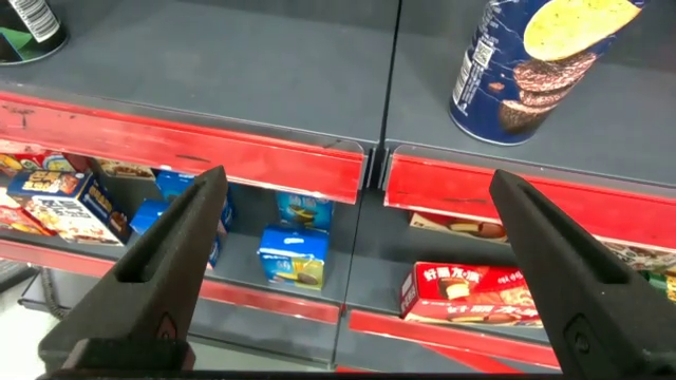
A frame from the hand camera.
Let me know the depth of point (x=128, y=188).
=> about 63.9 centimetres
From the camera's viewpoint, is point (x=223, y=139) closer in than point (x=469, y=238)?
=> yep
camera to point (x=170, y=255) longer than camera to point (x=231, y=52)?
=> nope
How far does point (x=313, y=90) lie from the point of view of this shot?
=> about 26.1 centimetres
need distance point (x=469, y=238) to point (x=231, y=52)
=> about 51.6 centimetres
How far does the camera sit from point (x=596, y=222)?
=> about 23.2 centimetres
